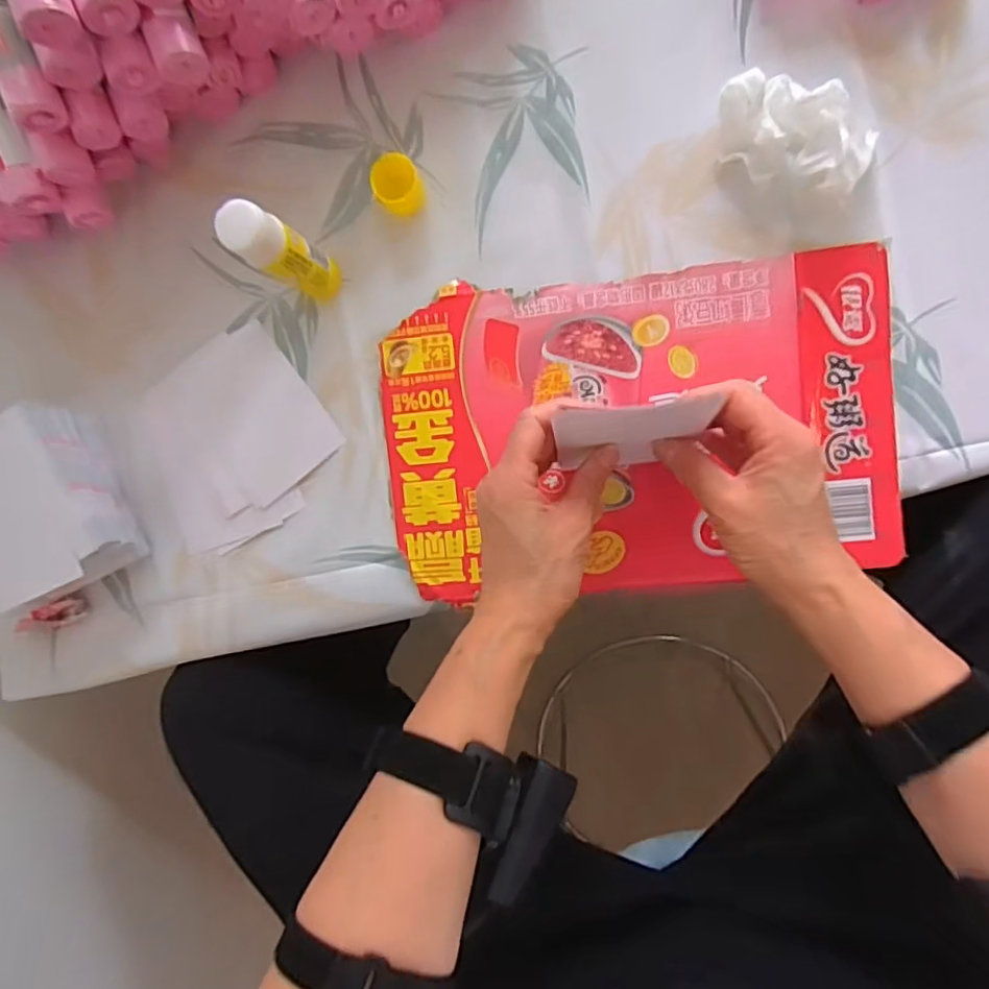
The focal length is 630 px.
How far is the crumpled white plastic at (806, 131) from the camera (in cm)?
36.5
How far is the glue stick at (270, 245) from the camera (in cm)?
38.1
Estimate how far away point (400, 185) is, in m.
0.39
